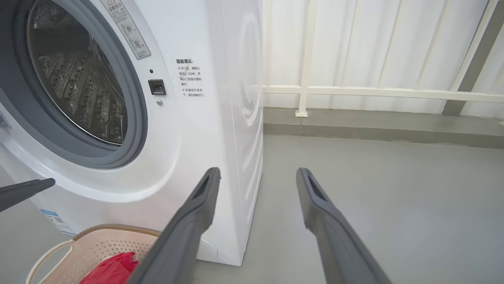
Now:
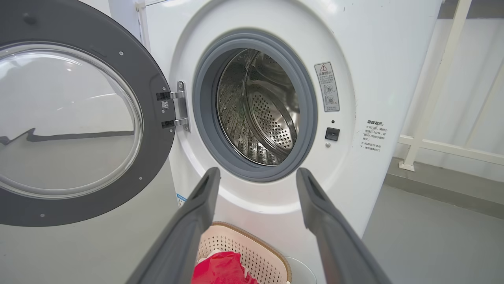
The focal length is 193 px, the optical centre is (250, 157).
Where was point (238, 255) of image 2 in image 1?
[130, 253]
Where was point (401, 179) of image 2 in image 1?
[297, 126]
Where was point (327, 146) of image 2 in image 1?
[159, 103]
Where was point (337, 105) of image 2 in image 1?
[146, 48]
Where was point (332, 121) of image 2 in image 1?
[150, 71]
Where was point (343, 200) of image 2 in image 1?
[197, 161]
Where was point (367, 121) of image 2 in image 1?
[177, 61]
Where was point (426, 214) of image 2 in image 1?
[320, 152]
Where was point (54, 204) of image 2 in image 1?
out of view
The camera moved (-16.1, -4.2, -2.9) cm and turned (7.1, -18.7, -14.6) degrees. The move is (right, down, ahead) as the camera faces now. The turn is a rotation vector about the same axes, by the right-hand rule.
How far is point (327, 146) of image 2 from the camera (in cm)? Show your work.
In image 1: (159, 103)
Lens distortion: small
Corrected for the turn = (159, 103) rotated by (-7.1, 18.7, 14.6) degrees = (240, 120)
Disparity in x = 240 - 327 = -87 px
Pixels from centre = 240 - 250 = -10 px
Depth = (focal length × move right - pixels from centre × move ahead) / disparity = (193 × (-16.1) - (-10) × (-2.9)) / (-87) = (-3107.3 - 29) / (-87) = -3136.3 / (-87) = 36.0 cm
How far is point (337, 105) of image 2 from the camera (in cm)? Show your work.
In image 1: (146, 48)
Lens distortion: small
Corrected for the turn = (146, 48) rotated by (-7.1, 18.7, 14.6) degrees = (243, 73)
Disparity in x = 243 - 337 = -94 px
Pixels from centre = 243 - 250 = -7 px
Depth = (focal length × move right - pixels from centre × move ahead) / disparity = (193 × (-16.1) - (-7) × (-2.9)) / (-94) = (-3107.3 - 20.3) / (-94) = -3127.6 / (-94) = 33.3 cm
